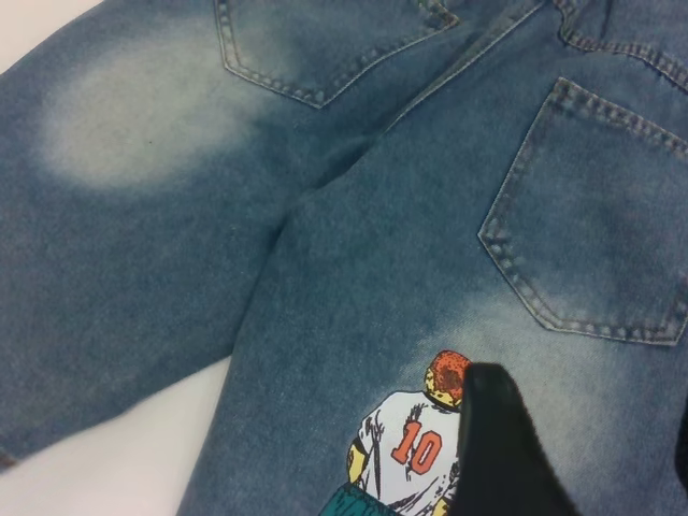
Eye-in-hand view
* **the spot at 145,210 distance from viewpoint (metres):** 0.380
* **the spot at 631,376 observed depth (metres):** 0.356
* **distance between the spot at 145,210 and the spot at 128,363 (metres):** 0.088
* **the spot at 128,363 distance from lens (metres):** 0.355
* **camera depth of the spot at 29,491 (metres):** 0.341
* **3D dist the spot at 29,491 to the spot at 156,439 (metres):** 0.068
